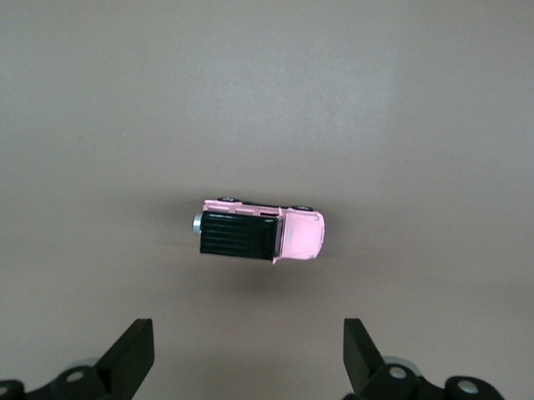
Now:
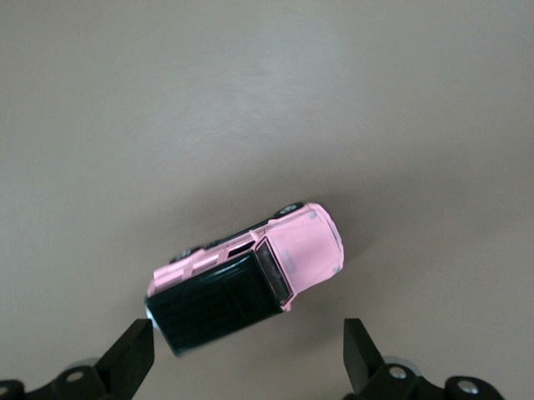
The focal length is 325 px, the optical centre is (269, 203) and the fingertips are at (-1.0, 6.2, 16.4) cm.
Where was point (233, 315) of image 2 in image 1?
[245, 247]
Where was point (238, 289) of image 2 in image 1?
[257, 235]
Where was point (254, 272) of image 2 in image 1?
[271, 230]
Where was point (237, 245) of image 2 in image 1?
[266, 211]
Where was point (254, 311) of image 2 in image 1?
[258, 252]
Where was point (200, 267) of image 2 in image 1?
[241, 211]
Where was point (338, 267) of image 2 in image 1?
[313, 255]
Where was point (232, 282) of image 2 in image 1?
[256, 229]
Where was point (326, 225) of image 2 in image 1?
[320, 228]
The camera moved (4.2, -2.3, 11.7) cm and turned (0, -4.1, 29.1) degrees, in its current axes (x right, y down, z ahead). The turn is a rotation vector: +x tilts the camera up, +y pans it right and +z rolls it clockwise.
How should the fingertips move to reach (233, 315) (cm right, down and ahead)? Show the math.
In image 1: (245, 247)
Lens distortion: small
Without the rotation = (245, 247) rotated by (0, 4.1, -29.1) degrees = (292, 247)
Parallax in y = 247 - 315 = -68 px
Pixels from centre = 247 - 203 = 44 px
Depth = (focal length * move down - pixels from centre * move ahead) / parallax = (325 * (-2.3) - 44 * 11.7) / (-68) = (-747.5 - 514.8) / (-68) = -1262.3 / (-68) = 18.6 cm
Right of the camera = (x - centre x) * depth / focal length = (233 - 269) * 18.6 / 325 = -2.1 cm
Down from the camera = (y - centre y) * depth / focal length = (315 - 203) * 18.6 / 325 = 6.4 cm
Offset = (right, down, depth) - fingertips = (-2.1, 6.4, 18.6) - (-1.0, 6.2, 16.4) = (-1.1, 0.2, 2.2) cm
Between the fingers? no
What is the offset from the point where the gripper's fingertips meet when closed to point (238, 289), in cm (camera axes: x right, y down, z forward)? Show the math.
In image 1: (257, 235)
Lens distortion: small
Without the rotation = (257, 235) rotated by (0, 4.1, -29.1) degrees = (296, 231)
Parallax in x = 296 - 238 = 58 px
Pixels from centre = 296 - 269 = 27 px
Depth = (focal length * move right - pixels from centre * move ahead) / parallax = (325 * 4.2 - 27 * 11.7) / 58 = (1365 - 315.9) / 58 = 1049.1 / 58 = 18.1 cm
Right of the camera = (x - centre x) * depth / focal length = (238 - 269) * 18.1 / 325 = -1.7 cm
Down from the camera = (y - centre y) * depth / focal length = (289 - 203) * 18.1 / 325 = 4.8 cm
Offset = (right, down, depth) - fingertips = (-1.7, 4.8, 18.1) - (-1.0, 6.2, 16.4) = (-0.7, -1.4, 1.7) cm
Between the fingers? no
